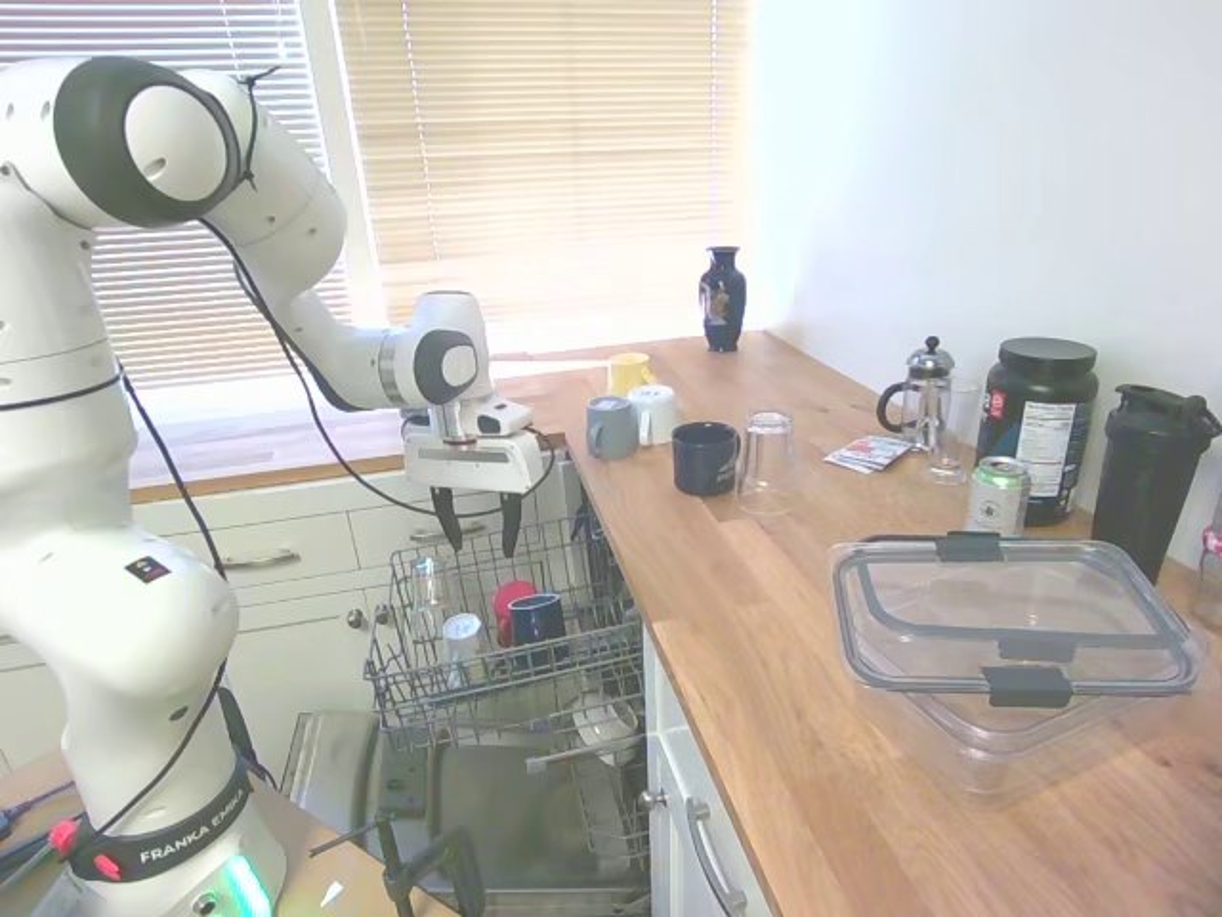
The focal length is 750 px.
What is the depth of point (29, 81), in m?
0.476
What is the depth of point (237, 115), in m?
0.579
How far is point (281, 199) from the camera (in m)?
0.620
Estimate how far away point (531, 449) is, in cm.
95.3
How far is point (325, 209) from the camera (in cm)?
66.0
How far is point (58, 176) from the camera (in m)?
0.478
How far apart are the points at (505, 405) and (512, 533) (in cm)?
17.4
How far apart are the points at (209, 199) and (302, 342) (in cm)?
32.0
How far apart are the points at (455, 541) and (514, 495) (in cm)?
12.5
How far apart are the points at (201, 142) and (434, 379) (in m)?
0.375
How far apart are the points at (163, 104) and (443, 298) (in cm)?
43.8
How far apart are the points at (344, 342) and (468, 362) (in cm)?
14.2
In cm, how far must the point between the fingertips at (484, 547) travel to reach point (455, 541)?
4.2
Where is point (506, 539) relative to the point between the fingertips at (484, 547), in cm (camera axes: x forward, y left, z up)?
-3.5, -3.6, 1.4
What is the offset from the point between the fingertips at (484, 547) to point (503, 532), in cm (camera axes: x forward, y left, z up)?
-3.6, -3.2, 2.5
